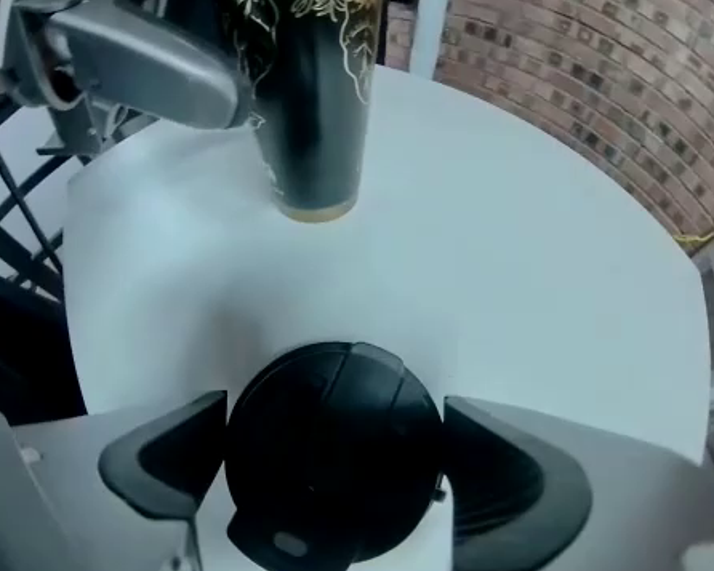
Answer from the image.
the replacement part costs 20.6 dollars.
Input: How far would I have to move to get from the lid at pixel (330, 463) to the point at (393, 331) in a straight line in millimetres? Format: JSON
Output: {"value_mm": 75}
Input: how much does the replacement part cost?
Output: the replacement part costs 20.6 dollars.
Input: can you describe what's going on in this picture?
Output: a gripper with two dark fingers is closed around a round black object with a lid on a white, curved-edge table. a tall dark vase-like container with gold decoration stands further back, with a grey mechanical part to its left. part of a brick-patterned surface shows at the upper right.
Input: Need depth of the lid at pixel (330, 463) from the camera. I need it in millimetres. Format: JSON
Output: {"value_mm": 89}
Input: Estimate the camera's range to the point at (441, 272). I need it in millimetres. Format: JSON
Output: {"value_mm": 157}
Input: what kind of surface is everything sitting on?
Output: a white table with a curved edge
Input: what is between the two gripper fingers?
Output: a round black lidded object
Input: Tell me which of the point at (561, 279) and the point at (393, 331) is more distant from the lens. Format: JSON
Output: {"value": "point at (561, 279)"}
